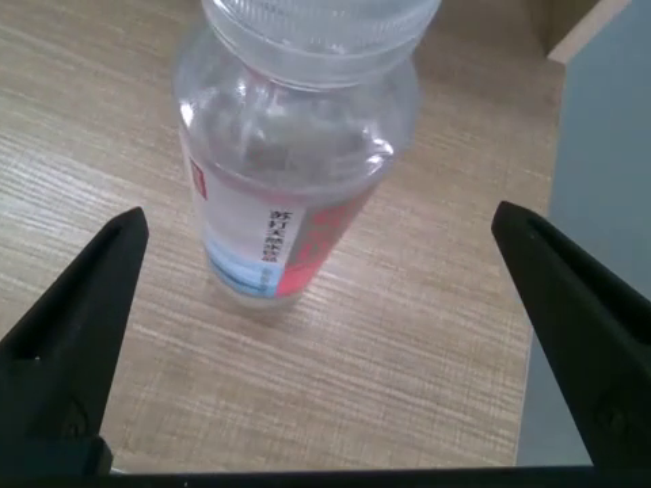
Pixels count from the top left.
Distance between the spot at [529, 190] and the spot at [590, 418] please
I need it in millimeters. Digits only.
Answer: 243
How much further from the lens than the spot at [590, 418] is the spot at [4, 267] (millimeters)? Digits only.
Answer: 134
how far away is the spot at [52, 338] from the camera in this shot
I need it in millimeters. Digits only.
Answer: 75
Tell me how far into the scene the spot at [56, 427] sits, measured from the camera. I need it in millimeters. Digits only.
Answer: 66
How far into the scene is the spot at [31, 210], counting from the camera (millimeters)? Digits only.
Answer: 234
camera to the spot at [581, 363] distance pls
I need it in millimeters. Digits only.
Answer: 92
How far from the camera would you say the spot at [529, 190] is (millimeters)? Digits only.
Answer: 306
